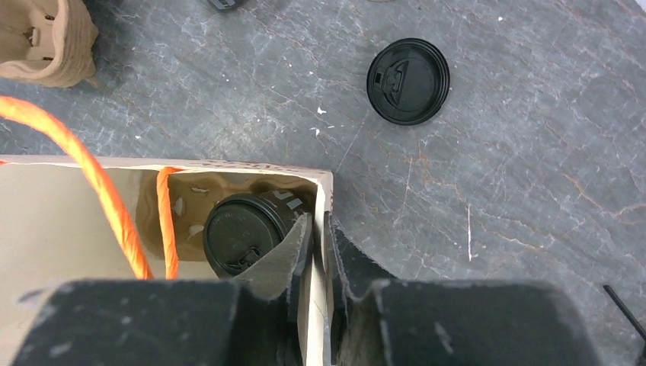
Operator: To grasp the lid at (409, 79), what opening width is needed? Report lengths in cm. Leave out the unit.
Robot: 9.2
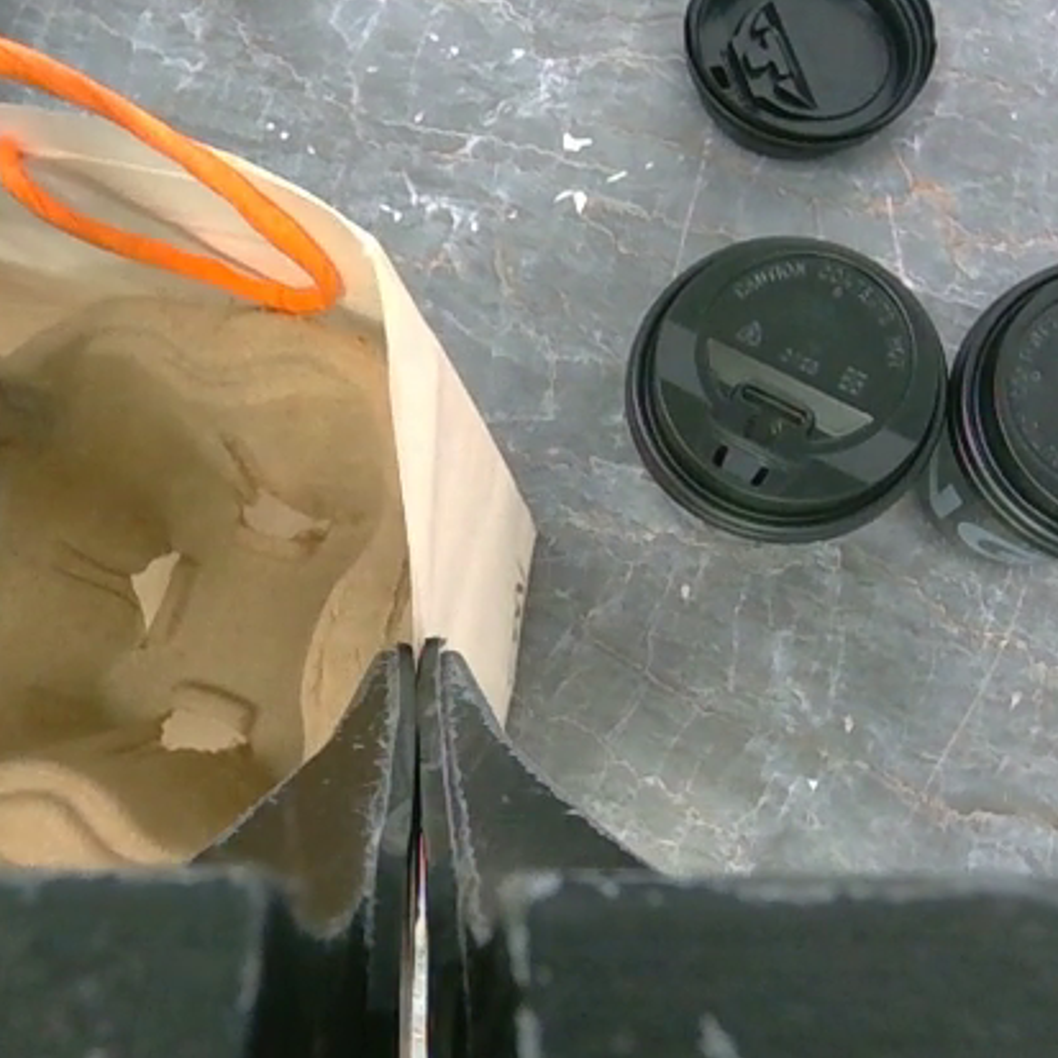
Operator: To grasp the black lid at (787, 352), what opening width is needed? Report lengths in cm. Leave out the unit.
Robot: 8.6
